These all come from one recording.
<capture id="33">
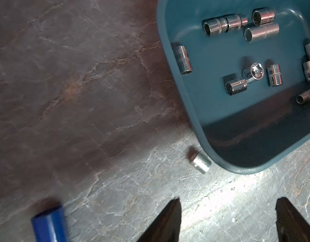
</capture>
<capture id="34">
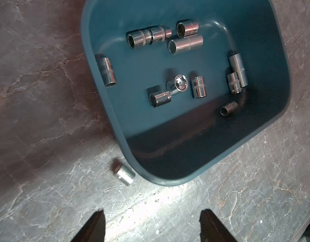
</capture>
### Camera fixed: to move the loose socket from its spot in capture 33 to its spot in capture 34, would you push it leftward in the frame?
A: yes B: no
A

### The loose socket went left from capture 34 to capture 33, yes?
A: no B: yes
A

